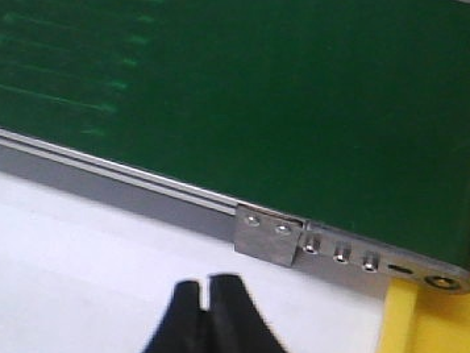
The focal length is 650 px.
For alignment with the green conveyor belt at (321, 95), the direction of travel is right.
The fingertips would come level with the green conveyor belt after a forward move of twenty-three centimetres.
